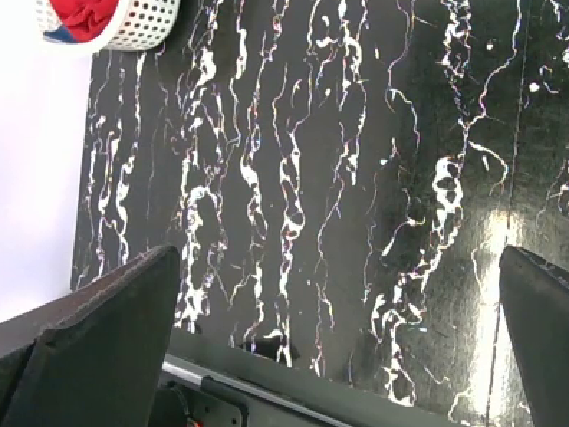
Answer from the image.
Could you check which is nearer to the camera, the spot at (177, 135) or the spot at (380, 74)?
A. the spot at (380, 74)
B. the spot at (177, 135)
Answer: A
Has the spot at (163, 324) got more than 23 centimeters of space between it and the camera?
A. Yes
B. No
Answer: B
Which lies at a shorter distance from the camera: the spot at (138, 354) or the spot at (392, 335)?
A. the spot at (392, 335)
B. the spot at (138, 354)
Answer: B
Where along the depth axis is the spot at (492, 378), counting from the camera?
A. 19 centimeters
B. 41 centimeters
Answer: B
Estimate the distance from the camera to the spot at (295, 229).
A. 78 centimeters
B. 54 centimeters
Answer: B
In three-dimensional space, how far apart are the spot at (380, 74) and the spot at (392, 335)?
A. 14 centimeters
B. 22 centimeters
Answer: B
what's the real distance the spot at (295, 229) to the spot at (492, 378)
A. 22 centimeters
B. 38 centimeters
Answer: A
